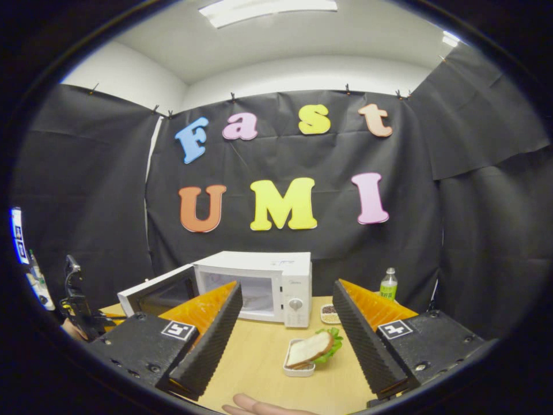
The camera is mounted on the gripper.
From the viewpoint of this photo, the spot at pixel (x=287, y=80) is 1.128 meters away.
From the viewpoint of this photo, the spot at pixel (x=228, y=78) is 1.166 meters away.
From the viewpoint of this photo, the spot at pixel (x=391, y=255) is 0.783 meters away.
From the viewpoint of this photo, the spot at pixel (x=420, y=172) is 0.772 meters away.
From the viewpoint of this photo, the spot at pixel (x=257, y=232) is 0.975 meters away.
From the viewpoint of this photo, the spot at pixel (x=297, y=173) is 0.974 meters away.
